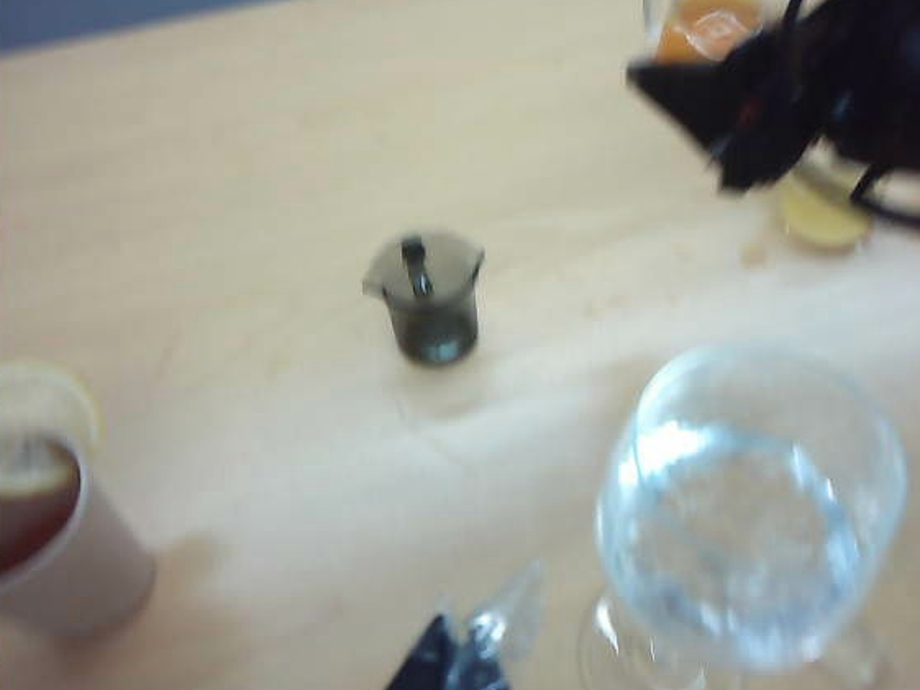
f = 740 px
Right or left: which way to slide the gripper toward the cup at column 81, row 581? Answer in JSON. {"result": "left"}
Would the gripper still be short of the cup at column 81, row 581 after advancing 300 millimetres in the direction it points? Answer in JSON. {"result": false}
